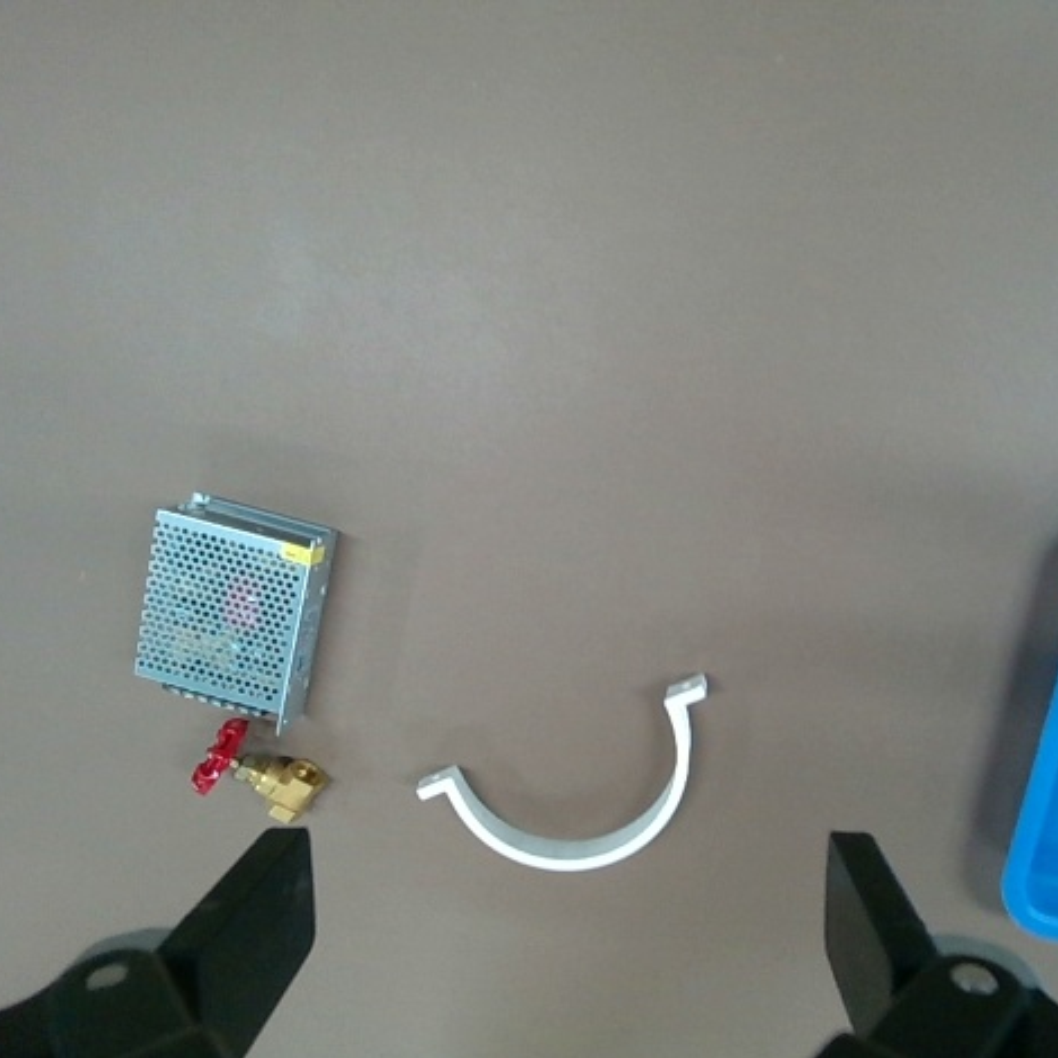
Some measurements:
- Quick check: width of the perforated metal box @ (239, 572)? Use cm. Digits only.
= 10.6
- The perforated metal box @ (239, 572) — depth? Use cm. Digits only.
= 52.8
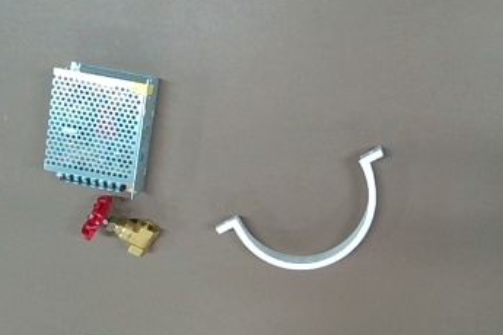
- The white curved strip @ (327, 258) — depth? Use cm. Digits only.
= 61.3
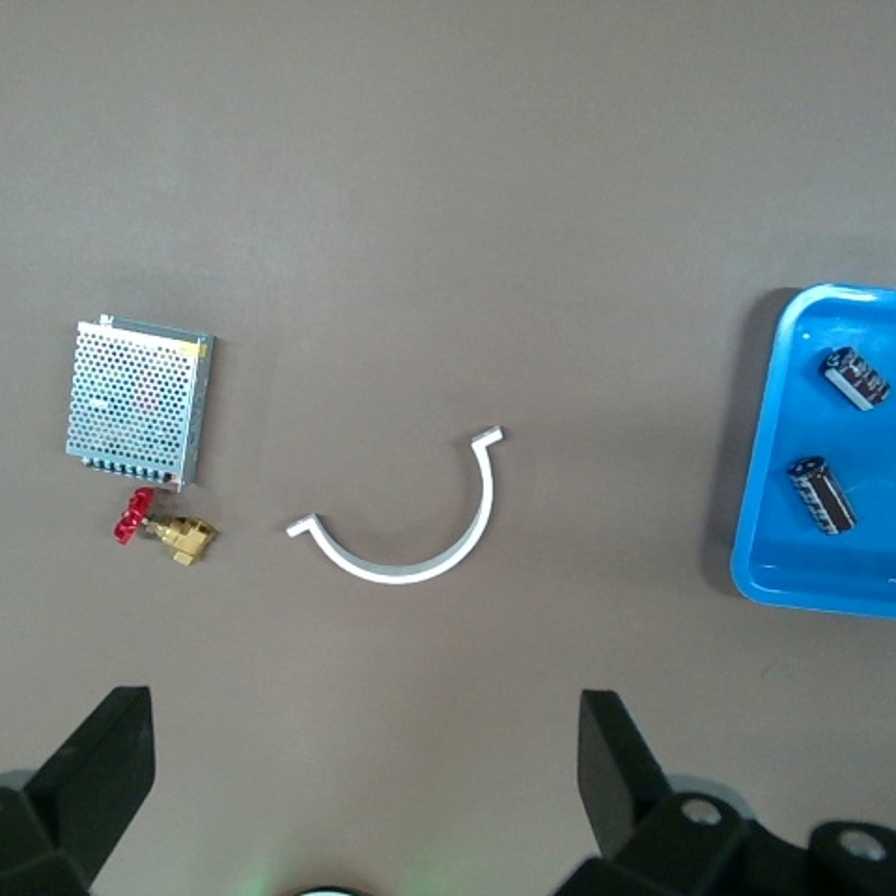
- The white curved strip @ (432, 568) — depth? Use cm. Digits only.
= 61.3
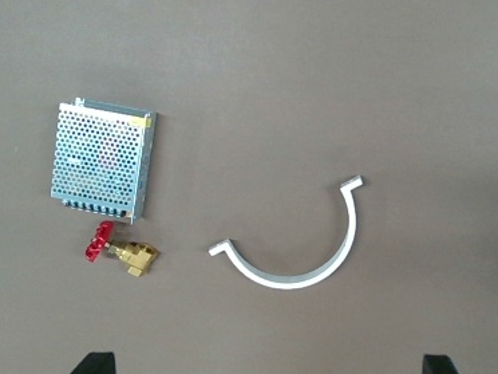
- The perforated metal box @ (102, 157) — depth? Use cm. Digits only.
= 58.7
